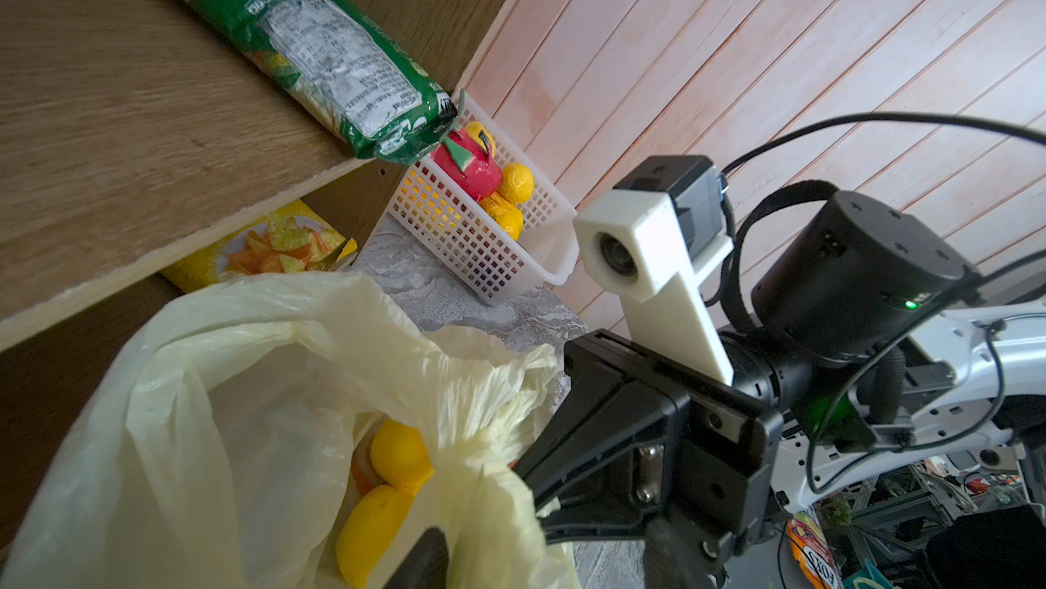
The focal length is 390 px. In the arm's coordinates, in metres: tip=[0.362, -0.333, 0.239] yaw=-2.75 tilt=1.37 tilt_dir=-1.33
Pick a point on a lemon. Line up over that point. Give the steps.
Lemon: pixel (373, 524)
Where the gripper would land: (541, 544)
Gap right in the picture ≈ 0.005 m (measured parallel to the ground, though from here the point appears left of the landing spot)
Gap up in the picture ≈ 0.067 m
Picture right, in the arm's axes = (cos(yaw), sin(yaw)) = (cos(-2.75), sin(-2.75)) = (-0.924, -0.382)
Picture up, in the arm's axes = (-sin(yaw), cos(yaw)) = (0.382, -0.924)
Move = gap right * picture right + gap up * picture up = 0.005 * (-0.924, -0.382) + 0.067 * (0.382, -0.924) = (0.021, -0.064) m
Goal = tip + move = (0.362, -0.333) + (0.021, -0.064) = (0.383, -0.397) m
Distance to move = sqrt(0.021^2 + (-0.064)^2) = 0.067 m
Already lined up (within 0.02 m)? 0.067 >= 0.02, so no
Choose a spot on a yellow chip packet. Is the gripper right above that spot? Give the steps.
Yellow chip packet: pixel (287, 239)
Where the gripper would land: (541, 544)
Gap right in the picture ≈ -0.126 m
Gap up in the picture ≈ 0.237 m
Picture right, in the arm's axes = (cos(yaw), sin(yaw)) = (cos(-2.75), sin(-2.75)) = (-0.924, -0.382)
Picture up, in the arm's axes = (-sin(yaw), cos(yaw)) = (0.382, -0.924)
Move = gap right * picture right + gap up * picture up = -0.126 * (-0.924, -0.382) + 0.237 * (0.382, -0.924) = (0.207, -0.171) m
Goal = tip + move = (0.362, -0.333) + (0.207, -0.171) = (0.569, -0.504) m
Distance to move = sqrt(0.207^2 + (-0.171)^2) = 0.268 m
Lined up (within 0.02 m)? 0.268 >= 0.02, so no
